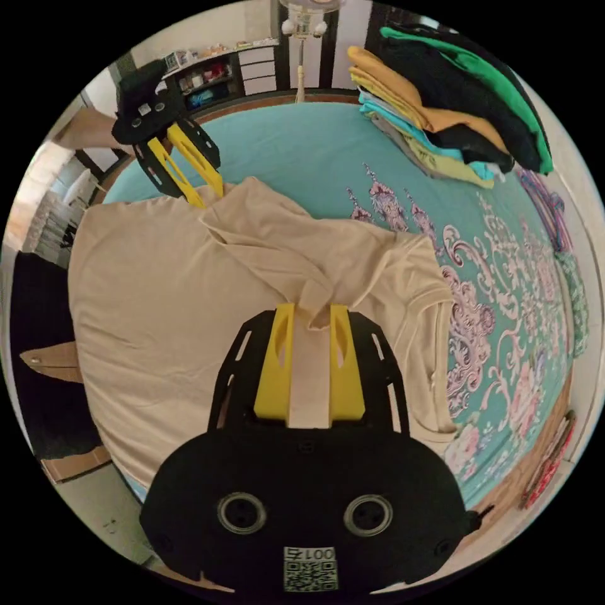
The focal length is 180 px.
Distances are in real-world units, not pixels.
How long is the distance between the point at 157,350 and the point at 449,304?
0.423 meters

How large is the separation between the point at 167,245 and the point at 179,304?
10.0cm

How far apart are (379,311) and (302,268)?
0.108 m

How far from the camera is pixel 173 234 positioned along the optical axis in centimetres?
21.4

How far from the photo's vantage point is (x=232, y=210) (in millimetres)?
221

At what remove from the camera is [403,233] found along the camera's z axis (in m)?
0.225

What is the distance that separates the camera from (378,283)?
0.209 m

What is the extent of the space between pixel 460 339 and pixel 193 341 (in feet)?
1.225

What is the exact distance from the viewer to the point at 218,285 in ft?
0.679

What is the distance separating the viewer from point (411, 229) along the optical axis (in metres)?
0.231

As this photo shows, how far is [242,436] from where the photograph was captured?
0.046 meters

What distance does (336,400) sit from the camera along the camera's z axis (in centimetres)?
6.4

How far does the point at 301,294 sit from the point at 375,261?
10.2 centimetres

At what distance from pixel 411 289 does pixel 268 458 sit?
0.241m

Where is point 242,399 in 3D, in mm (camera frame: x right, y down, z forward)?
(-25, 36, 63)

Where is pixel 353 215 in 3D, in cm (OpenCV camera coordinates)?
(7.0, -13.3, 23.0)

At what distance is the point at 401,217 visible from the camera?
9.24 inches

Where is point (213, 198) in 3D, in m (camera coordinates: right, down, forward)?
(-0.142, -0.172, 0.224)
